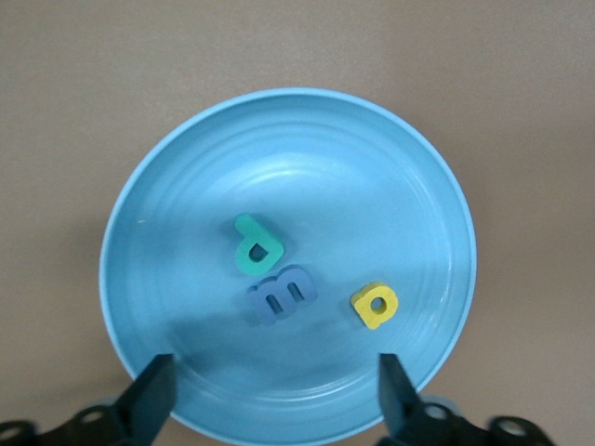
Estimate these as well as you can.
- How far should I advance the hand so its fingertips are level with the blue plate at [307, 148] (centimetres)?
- 3.7 cm.
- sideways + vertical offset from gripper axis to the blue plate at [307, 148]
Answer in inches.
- 0.5 in to the right, 4.0 in up.
